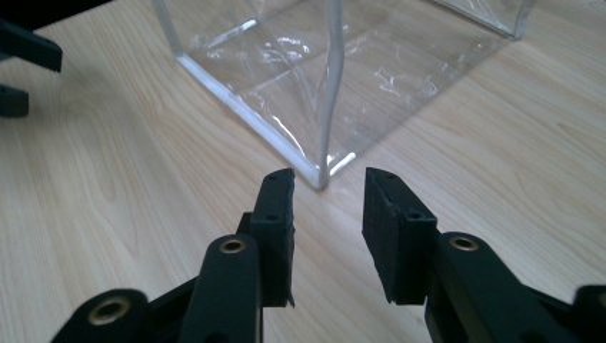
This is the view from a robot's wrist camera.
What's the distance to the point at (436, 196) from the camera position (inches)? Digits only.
8.1

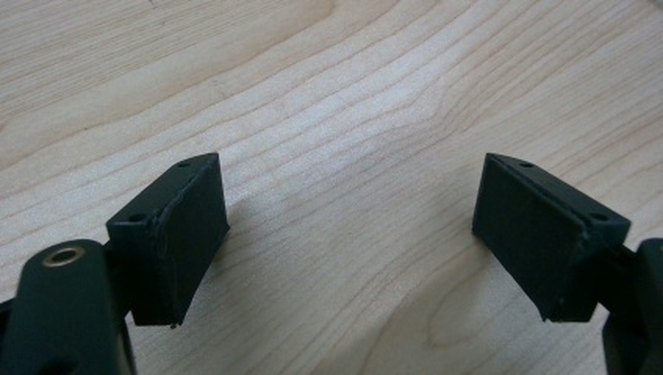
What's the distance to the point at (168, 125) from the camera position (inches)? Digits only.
4.6

